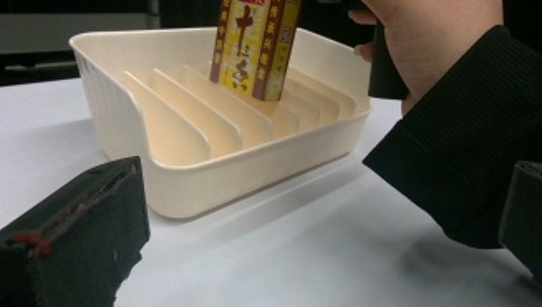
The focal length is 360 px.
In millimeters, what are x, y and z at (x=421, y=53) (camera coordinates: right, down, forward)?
(76, -50, 177)

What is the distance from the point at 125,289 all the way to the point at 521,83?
8.83 inches

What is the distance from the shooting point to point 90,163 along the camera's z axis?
0.958 ft

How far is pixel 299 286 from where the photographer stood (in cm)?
21.5

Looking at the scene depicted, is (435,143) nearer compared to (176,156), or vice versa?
(435,143)

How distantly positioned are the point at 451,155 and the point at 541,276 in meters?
0.101

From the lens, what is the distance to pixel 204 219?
25.2cm

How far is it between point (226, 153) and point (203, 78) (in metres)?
0.093

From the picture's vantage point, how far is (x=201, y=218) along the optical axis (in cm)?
25.4

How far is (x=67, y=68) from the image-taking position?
197.8cm

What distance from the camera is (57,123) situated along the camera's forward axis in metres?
0.336

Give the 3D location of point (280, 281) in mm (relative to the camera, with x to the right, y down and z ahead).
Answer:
(6, 77, 216)

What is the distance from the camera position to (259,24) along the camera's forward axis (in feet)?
0.873

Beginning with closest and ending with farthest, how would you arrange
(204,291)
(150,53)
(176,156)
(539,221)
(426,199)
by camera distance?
(539,221), (426,199), (204,291), (176,156), (150,53)

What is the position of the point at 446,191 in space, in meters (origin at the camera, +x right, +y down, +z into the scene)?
(0.087, 0.019, 0.173)

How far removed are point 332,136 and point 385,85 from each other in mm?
101

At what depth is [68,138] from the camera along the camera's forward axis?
0.319 m

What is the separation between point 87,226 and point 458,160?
0.159m

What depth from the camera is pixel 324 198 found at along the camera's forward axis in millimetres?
291

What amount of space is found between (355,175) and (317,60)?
12.9 centimetres

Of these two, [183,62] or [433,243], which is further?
[183,62]

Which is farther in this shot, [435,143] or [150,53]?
[150,53]

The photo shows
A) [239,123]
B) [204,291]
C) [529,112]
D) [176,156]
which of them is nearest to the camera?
[529,112]
